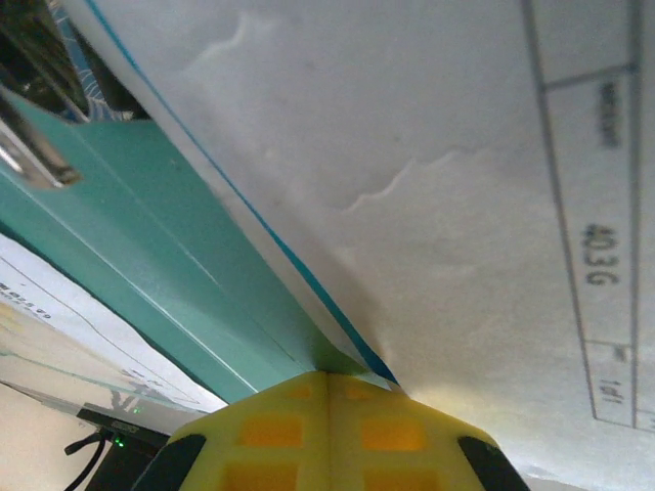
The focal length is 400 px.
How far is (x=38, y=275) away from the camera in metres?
0.109

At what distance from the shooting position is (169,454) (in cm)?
5.8

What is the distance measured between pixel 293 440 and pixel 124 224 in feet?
0.166

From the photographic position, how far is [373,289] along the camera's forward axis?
0.061m

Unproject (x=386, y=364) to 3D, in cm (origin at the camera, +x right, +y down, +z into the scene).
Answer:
(1.2, 2.4, 8.1)

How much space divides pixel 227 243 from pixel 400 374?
0.143 feet

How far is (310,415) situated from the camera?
69 millimetres

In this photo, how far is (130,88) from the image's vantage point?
4.9 centimetres

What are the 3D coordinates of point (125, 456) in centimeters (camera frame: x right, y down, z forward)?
(-19.6, 20.7, 39.0)

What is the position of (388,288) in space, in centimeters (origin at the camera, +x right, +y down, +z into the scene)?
(0.9, 0.6, 5.9)

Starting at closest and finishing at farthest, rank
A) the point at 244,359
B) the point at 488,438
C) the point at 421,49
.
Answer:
the point at 421,49
the point at 488,438
the point at 244,359

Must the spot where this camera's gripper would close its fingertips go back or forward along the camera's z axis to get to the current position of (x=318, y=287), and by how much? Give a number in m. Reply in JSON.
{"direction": "back", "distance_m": 0.026}

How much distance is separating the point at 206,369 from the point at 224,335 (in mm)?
34

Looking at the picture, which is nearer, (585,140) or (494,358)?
(585,140)

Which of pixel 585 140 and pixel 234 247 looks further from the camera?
pixel 234 247

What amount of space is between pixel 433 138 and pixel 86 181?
0.061 m

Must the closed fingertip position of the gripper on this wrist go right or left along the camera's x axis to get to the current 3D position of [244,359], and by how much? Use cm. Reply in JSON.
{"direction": "left", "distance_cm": 2.4}

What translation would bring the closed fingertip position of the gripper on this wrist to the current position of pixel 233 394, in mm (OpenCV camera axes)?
(-33, 18, 44)

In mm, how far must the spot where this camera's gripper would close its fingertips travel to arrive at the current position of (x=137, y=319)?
59

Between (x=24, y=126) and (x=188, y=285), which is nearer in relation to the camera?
(x=24, y=126)

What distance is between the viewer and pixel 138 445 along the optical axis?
39.0 centimetres

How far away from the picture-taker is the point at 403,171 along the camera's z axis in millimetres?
41

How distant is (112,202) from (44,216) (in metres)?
0.024

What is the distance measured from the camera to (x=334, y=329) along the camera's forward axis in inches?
3.08

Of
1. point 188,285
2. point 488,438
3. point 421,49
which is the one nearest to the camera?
point 421,49

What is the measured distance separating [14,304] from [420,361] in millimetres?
141

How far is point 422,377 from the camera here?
0.079 metres
